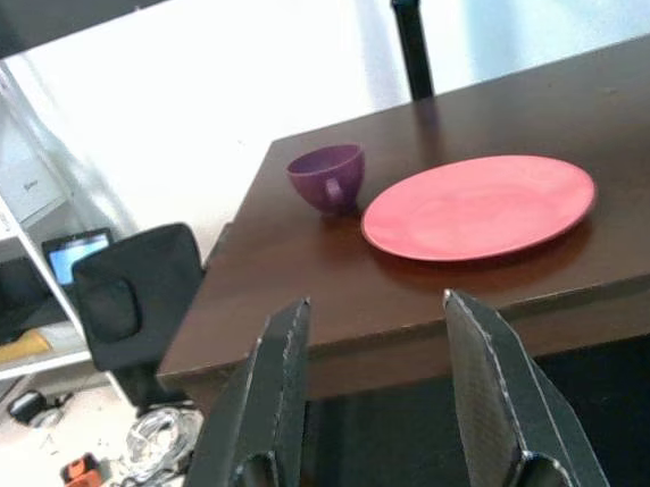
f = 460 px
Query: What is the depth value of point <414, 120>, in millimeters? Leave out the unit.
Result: 790
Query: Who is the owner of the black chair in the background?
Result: The owner of the black chair cannot be determined from the photo.
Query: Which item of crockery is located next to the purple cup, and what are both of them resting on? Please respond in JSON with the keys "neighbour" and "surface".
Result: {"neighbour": "pink plate", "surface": "brown table"}
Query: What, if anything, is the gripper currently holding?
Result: The gripper is not holding anything; its jaws are open and empty.
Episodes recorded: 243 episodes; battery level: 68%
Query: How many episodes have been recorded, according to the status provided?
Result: 243 episodes
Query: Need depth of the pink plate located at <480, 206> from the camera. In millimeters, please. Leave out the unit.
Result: 462
